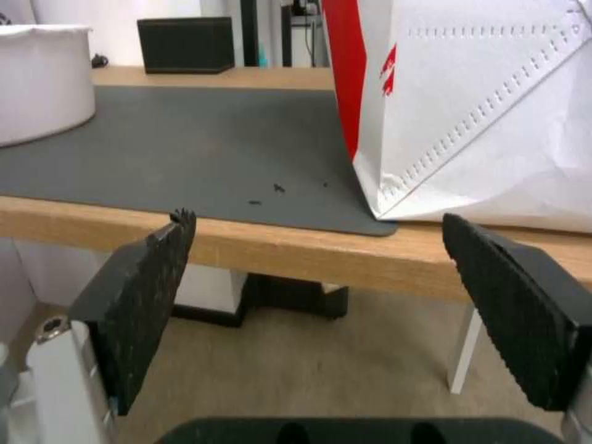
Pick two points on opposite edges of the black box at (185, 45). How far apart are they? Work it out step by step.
True size ≈ 22.6 cm
Edge pixels: (141, 47), (232, 44)
Size in pixels = √((232 − 141)² + (47 − 44)²) = 91 px
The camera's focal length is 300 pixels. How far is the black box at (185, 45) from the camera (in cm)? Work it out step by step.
Distance = focal length × true size / size in pixels = 300 × 22.6 / 91 = 74.5 cm
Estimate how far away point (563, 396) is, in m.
0.074
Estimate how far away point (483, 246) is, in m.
0.100
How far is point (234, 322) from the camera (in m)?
1.182
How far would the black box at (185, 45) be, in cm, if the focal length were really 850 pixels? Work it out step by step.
Distance = focal length × true size / size in pixels = 850 × 22.6 / 91 = 211.1 cm
